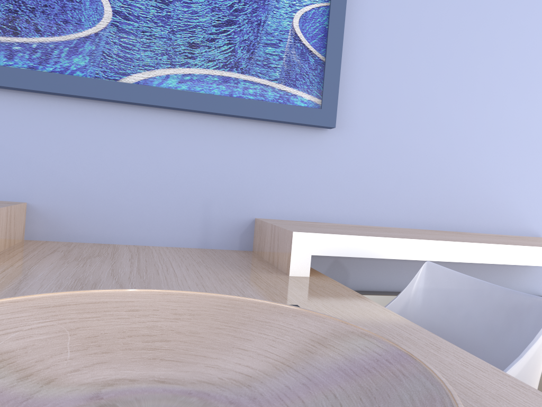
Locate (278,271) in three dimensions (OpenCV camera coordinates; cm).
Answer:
(2, 19, 135)

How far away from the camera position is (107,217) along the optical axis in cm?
159

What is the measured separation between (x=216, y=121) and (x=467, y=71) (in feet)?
3.46

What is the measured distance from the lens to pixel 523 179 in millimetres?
2020

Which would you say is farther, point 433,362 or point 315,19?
point 315,19

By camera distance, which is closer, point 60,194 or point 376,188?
point 60,194

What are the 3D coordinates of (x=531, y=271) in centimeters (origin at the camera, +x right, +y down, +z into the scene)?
(114, 30, 206)

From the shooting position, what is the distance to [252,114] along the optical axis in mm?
1629

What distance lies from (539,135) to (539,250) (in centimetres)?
76

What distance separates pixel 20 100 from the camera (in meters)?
1.51

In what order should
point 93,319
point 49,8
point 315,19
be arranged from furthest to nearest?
1. point 315,19
2. point 49,8
3. point 93,319

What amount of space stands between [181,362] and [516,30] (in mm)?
2046

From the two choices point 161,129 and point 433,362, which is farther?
point 161,129

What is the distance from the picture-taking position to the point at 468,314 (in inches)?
45.3

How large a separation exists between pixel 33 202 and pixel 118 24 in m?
0.64

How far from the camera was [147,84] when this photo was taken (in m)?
1.54

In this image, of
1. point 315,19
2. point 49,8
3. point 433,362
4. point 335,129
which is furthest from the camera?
point 335,129

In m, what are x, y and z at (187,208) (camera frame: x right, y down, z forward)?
(-0.30, 0.02, 1.66)

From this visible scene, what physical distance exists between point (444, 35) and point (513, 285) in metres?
1.10

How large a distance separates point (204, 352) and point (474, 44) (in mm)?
1845

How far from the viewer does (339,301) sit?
3.37ft

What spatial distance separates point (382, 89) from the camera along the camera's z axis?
1.83 m

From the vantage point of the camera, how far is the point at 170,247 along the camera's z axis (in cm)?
164
